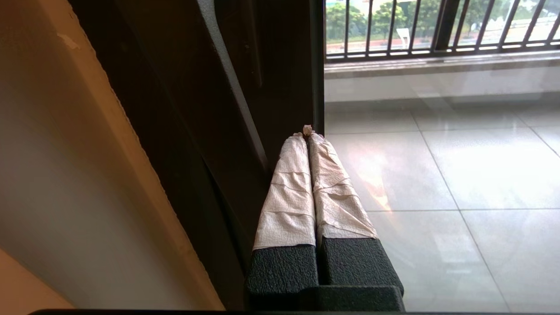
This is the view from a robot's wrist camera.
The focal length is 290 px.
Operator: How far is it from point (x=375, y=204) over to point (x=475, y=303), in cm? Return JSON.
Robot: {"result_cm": 47.5}
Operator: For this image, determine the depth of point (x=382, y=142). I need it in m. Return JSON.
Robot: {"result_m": 1.518}
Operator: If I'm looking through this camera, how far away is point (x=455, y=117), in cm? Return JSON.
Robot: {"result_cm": 158.8}
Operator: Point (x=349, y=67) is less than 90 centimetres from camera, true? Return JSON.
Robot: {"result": false}
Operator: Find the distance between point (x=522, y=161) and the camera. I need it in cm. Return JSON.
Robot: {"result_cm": 133.3}
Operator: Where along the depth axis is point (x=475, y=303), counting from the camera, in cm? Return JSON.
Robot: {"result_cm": 93.6}
